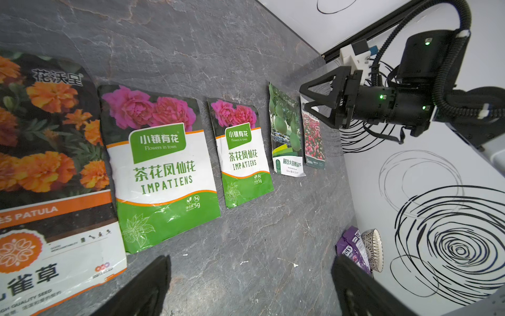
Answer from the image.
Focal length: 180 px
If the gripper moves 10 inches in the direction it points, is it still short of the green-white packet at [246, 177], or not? no
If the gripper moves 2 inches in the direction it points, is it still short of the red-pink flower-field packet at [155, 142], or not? yes
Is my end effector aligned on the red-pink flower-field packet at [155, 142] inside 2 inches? no
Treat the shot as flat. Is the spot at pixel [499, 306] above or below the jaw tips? below
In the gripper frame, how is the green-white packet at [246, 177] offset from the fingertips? 0.3 inches to the left, 2.3 inches down, 6.7 inches forward
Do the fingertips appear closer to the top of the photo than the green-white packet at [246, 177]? no
